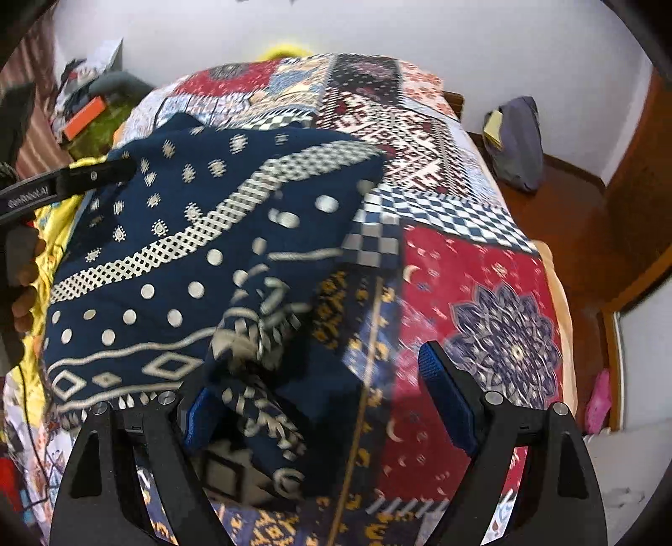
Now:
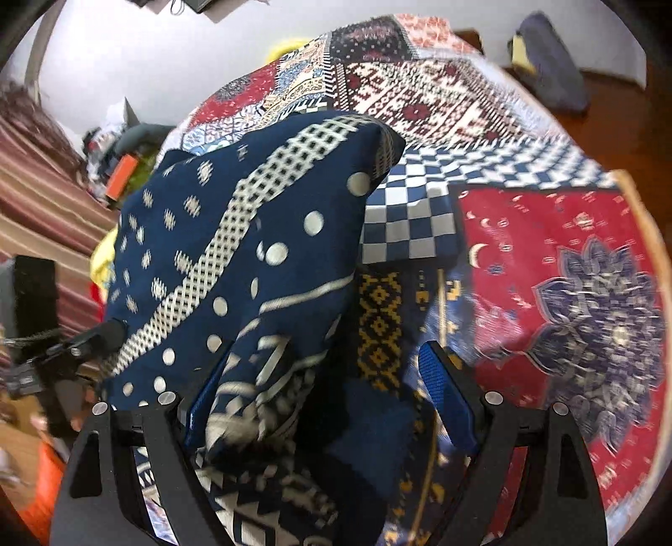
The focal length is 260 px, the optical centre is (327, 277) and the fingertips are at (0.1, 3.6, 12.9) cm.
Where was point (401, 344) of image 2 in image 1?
[339, 328]
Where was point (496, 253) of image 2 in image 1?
[426, 276]
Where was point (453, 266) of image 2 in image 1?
[390, 278]
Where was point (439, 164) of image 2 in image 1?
[393, 199]
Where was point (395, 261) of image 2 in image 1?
[345, 263]
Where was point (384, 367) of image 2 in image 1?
[325, 344]
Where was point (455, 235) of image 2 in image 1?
[397, 256]
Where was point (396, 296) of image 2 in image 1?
[341, 290]
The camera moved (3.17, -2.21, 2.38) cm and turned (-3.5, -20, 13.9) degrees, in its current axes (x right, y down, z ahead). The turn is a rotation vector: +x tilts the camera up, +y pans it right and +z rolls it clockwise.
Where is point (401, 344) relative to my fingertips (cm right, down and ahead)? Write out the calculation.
In image 1: (339, 328)
Lens distortion: too large to triangulate
Depth ~ 12.8 cm
Right of the camera ~ 3.8 cm
Down from the camera ~ 3.5 cm
Offset = (right, down, depth) - fingertips = (3.8, 3.5, 12.8) - (0.1, 3.6, 12.9) = (3.7, -0.1, -0.1) cm
Would closing now pinch that exact spot? maybe
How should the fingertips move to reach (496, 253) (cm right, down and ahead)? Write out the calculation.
In image 1: (426, 276)
Lens distortion: too large to triangulate
Depth ~ 12.1 cm
Right of the camera ~ 9.3 cm
Down from the camera ~ -1.4 cm
Offset = (right, down, depth) - fingertips = (9.3, -1.4, 12.1) - (0.1, 3.6, 12.9) = (9.2, -5.0, -0.8) cm
Would closing now pinch that exact spot? no
